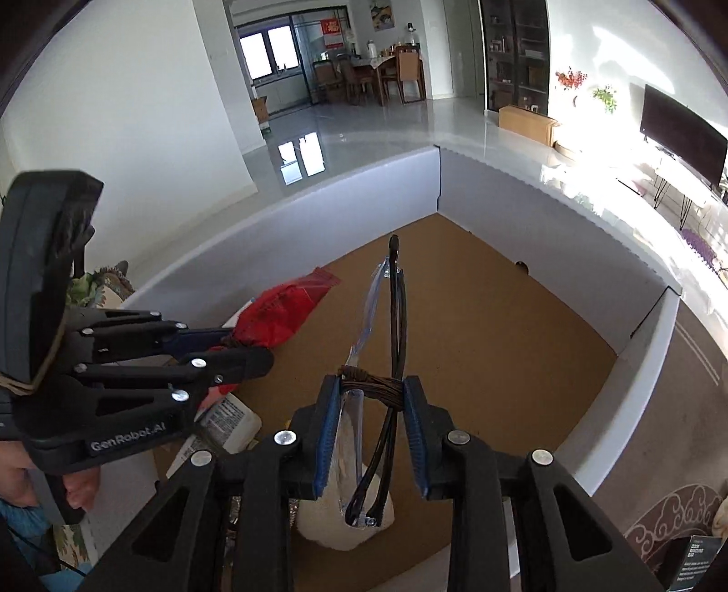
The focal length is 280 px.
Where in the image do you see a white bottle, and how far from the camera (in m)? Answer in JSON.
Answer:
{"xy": [228, 419], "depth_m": 0.194}

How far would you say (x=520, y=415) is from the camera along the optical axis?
0.594 ft

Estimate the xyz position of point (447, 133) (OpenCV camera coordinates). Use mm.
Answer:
(710, -1617, 2081)

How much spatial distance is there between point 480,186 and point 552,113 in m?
2.79

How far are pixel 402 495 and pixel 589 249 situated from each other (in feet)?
0.81

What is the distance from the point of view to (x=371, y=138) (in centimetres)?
218.9

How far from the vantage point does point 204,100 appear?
3.434ft

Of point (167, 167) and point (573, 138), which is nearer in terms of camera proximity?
point (167, 167)

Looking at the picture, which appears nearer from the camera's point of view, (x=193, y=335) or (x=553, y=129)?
(x=193, y=335)

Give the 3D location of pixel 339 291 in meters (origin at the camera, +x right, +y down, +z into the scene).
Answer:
(-0.030, -0.021, 0.284)

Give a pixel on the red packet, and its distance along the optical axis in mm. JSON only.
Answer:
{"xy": [278, 314], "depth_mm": 155}

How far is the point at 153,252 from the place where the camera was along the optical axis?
4.889 ft

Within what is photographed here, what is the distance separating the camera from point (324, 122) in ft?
9.29

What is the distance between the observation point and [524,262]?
262 mm

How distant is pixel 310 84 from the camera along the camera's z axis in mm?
3388

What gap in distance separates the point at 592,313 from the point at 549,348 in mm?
62

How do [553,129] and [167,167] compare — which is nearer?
[167,167]

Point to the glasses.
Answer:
(396,309)

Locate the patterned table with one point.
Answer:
[659,515]

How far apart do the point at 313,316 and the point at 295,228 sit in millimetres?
88

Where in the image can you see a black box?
[696, 555]

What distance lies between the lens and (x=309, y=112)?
11.099ft
